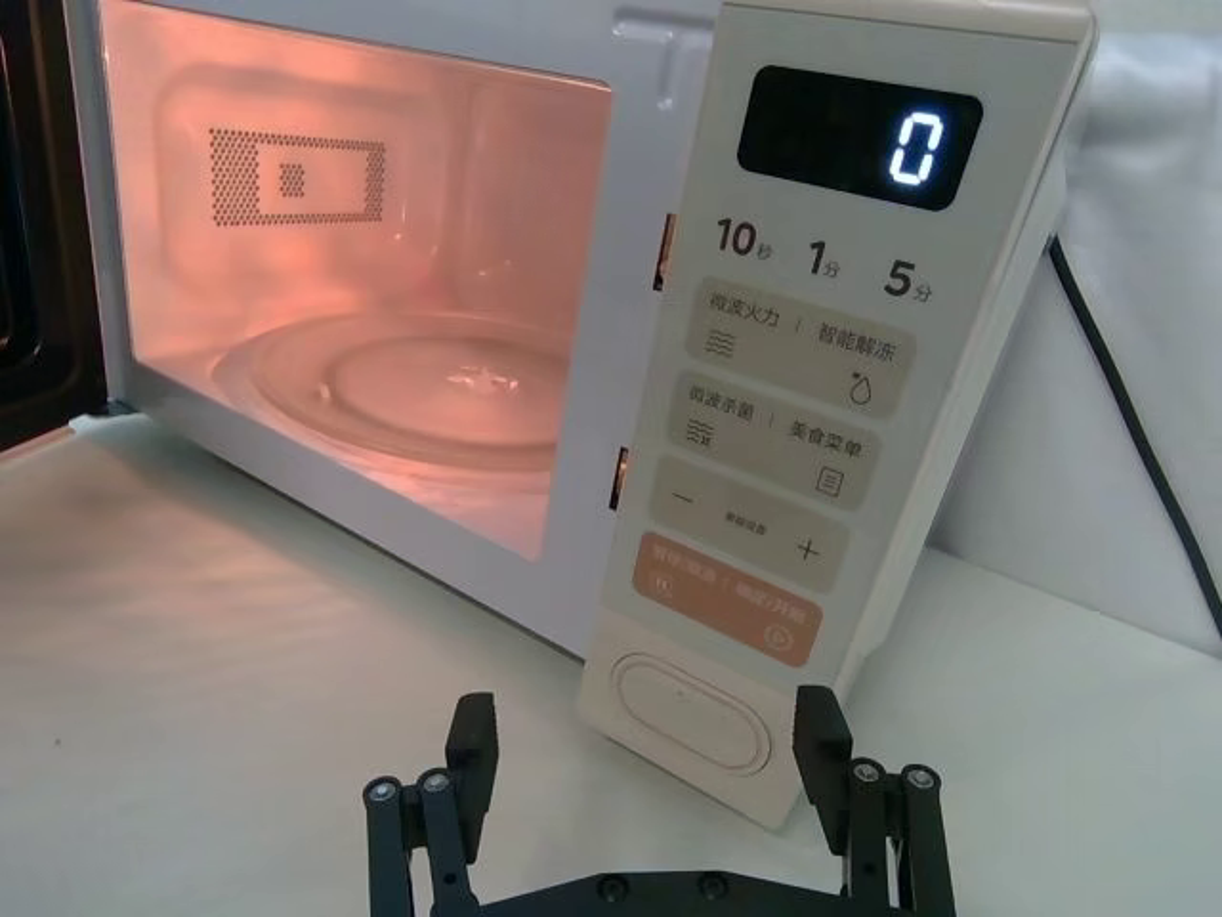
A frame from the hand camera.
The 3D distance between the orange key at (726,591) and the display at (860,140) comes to 13 cm.
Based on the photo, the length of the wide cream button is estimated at 6 cm.
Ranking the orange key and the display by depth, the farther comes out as the orange key.
